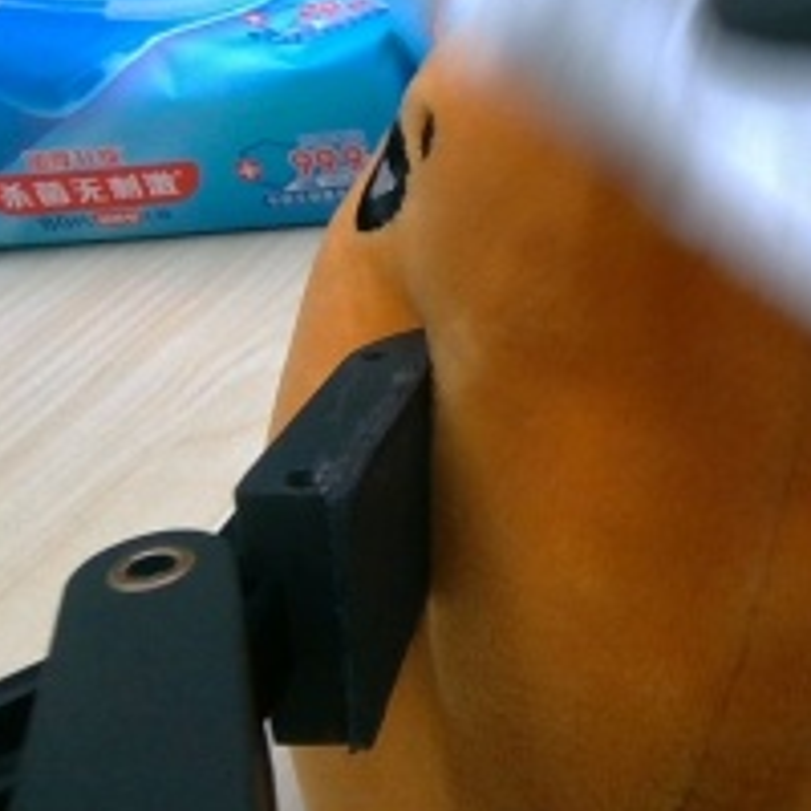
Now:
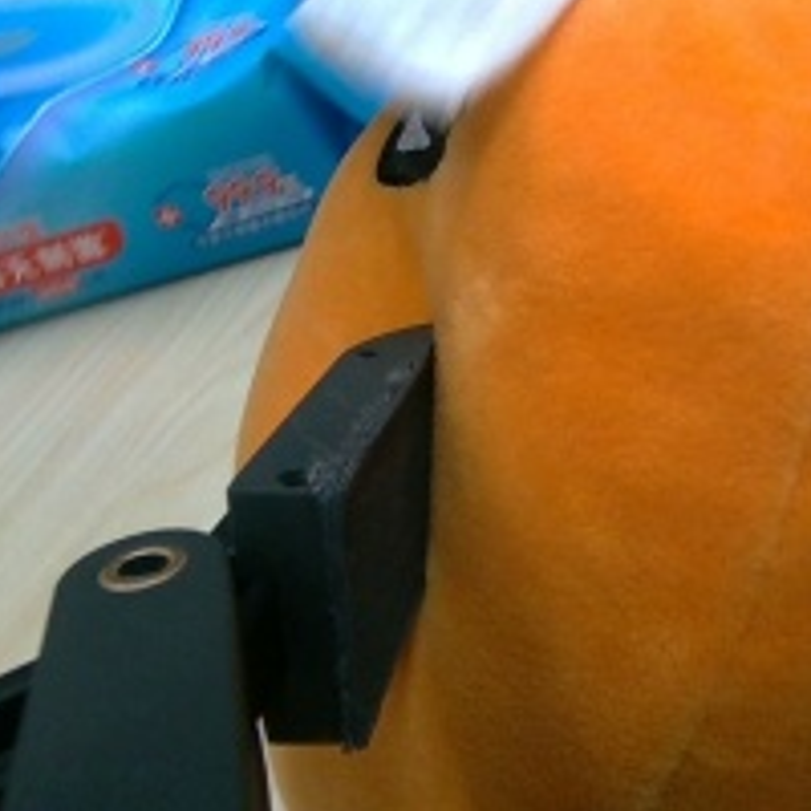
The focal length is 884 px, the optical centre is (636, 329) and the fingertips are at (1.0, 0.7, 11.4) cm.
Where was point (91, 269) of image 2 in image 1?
[158, 206]
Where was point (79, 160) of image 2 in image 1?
[177, 98]
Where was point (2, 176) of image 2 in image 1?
[97, 98]
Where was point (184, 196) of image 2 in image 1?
[269, 154]
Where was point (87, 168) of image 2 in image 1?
[182, 107]
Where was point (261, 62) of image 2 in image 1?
[378, 42]
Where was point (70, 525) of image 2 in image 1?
[104, 460]
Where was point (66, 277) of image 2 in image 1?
[132, 209]
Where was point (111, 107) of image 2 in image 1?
[218, 53]
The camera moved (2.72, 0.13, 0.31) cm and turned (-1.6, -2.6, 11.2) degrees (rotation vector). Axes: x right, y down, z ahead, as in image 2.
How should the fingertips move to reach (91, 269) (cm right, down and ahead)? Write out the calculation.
Same point in image 1: (158, 206)
Lens distortion: small
Without the rotation = (158, 206) rotated by (1.6, 2.6, -11.2) degrees = (191, 274)
Parallax in x = 191 − 91 = 100 px
Pixels from centre = 191 − 636 = -445 px
Depth = (focal length × move right − pixels from centre × move ahead) / parallax = (884 × 2.72 − (-445) × 0.31) / 100 = (2404.48 − (-137.95)) / 100 = 2542.43 / 100 = 25.4 cm
Right of the camera = (x − centre x) × depth / focal length = (91 − 636) × 25.4 / 884 = -15.7 cm
Down from the camera = (y − centre y) × depth / focal length = (269 − 329) × 25.4 / 884 = -1.7 cm
Offset = (right, down, depth) − fingertips = (-15.7, -1.7, 25.4) − (1.0, 0.7, 11.4) = (-16.7, -2.4, 14.0) cm
Between the fingers? no
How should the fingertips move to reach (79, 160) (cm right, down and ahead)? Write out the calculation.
Same point in image 1: (177, 98)
Lens distortion: small
Without the rotation = (177, 98) rotated by (1.6, 2.6, -11.2) degrees = (186, 166)
Parallax in x = 186 − 79 = 107 px
Pixels from centre = 186 − 636 = -450 px
Depth = (focal length × move right − pixels from centre × move ahead) / parallax = (884 × 2.72 − (-450) × 0.31) / 107 = (2404.48 − (-139.5)) / 107 = 2543.98 / 107 = 23.8 cm
Right of the camera ≈ -15.2 cm
Down from the camera ≈ -4.6 cm
Offset = (right, down, depth) − fingertips = (-15.2, -4.6, 23.8) − (1.0, 0.7, 11.4) = (-16.2, -5.3, 12.4) cm
Between the fingers? no
